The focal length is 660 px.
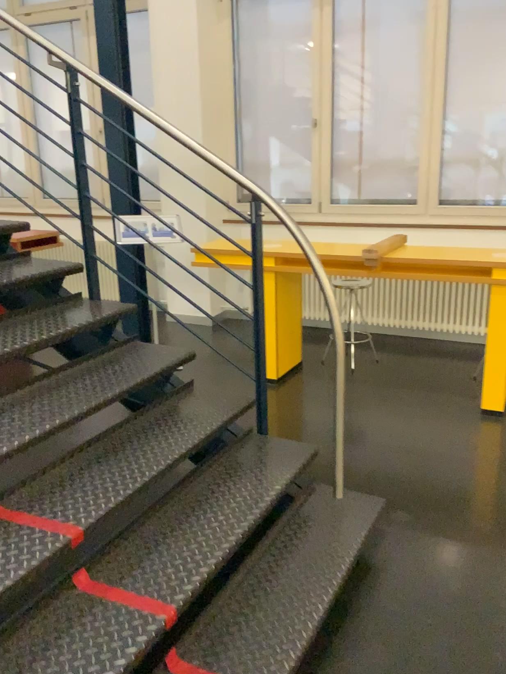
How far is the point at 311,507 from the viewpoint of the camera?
2.61m

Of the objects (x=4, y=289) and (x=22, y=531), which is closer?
(x=22, y=531)

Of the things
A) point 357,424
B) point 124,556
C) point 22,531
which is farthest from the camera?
point 357,424

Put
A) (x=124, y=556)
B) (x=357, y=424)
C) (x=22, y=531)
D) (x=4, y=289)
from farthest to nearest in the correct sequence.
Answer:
1. (x=357, y=424)
2. (x=4, y=289)
3. (x=124, y=556)
4. (x=22, y=531)

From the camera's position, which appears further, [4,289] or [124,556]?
[4,289]

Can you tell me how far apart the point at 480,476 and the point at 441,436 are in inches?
18.8

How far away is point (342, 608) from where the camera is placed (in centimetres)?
220

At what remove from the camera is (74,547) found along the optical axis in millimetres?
2092

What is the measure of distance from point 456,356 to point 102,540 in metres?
3.26

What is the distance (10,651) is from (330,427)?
7.37 ft

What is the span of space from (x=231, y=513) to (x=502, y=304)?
6.91ft

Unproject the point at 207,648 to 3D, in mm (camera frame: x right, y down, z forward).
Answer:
(-128, 874, 1836)

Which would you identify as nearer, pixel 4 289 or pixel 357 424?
pixel 4 289

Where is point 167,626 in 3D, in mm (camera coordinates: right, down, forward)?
(-224, 758, 1712)

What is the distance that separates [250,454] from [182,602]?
79 centimetres

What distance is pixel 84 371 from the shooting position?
2.54 m

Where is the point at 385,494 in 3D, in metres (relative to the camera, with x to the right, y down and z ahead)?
(0.59, 0.71, 2.92)

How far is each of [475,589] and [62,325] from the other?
1841 millimetres

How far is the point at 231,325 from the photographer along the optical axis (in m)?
2.84

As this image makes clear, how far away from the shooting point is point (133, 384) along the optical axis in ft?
8.36

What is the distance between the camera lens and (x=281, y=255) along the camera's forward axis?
13.9 ft

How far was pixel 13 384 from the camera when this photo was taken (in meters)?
2.36

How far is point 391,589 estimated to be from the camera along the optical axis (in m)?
2.30
